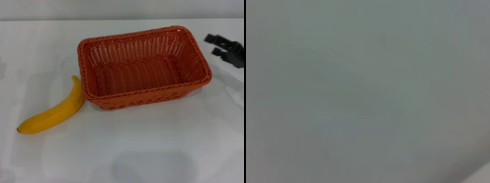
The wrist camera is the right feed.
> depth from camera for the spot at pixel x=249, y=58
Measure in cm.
43.9 centimeters.
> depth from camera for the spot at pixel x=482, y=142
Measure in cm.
46.4 centimeters.
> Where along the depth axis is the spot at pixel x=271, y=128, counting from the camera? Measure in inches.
19.4 inches.
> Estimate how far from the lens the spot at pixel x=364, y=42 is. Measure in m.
0.411 meters.
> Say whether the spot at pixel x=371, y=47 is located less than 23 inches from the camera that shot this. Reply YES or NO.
YES.
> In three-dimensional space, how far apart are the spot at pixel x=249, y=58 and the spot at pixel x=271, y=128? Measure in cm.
9.3 centimeters.
